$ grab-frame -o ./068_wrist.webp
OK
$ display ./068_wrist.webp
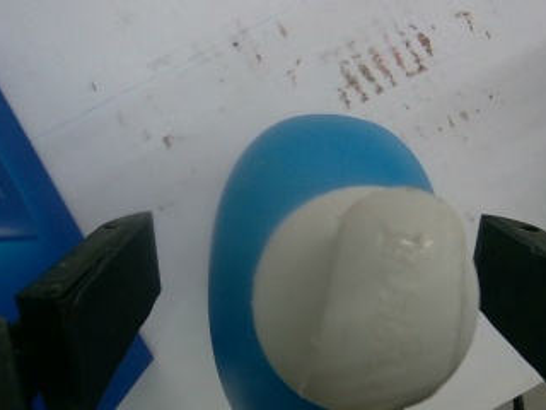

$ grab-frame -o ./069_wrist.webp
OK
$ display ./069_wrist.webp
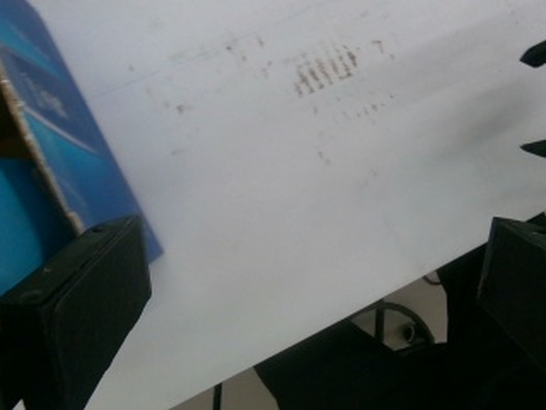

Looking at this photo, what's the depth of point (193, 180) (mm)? I'd estimate 358 millimeters.
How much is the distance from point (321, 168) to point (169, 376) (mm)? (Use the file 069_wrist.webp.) They're about 254 millimeters apart.
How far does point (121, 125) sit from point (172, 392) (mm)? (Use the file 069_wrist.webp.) About 261 millimeters apart.
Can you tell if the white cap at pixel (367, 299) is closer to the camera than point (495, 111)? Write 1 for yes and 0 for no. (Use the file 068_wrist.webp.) 1
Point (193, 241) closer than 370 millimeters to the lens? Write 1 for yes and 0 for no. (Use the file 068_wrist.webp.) 1
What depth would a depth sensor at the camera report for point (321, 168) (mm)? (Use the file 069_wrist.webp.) Looks like 376 millimeters.
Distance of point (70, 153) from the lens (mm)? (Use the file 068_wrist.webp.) Somewhere near 235 millimeters.
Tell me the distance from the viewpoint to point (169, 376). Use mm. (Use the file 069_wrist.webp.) Roughly 360 millimeters from the viewpoint.
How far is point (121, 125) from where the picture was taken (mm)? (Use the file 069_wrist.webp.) Depth: 348 millimeters.
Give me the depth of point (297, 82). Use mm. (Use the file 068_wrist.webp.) I'd estimate 240 millimeters.
